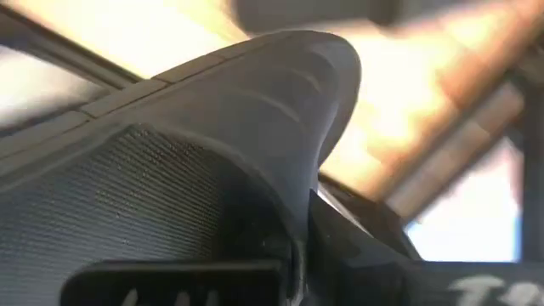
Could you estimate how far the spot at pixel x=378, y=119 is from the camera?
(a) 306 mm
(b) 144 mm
(a)
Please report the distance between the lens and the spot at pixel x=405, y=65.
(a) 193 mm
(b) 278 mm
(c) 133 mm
(b)
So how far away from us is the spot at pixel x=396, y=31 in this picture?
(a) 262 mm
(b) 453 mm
(a)
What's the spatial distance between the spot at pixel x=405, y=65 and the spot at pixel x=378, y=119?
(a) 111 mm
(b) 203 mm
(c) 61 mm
(c)
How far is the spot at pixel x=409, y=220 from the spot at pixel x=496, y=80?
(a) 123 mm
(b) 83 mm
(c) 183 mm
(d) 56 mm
(c)
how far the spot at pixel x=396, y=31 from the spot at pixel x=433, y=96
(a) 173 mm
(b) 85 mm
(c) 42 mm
(b)
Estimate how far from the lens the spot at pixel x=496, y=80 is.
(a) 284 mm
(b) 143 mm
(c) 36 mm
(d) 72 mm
(a)
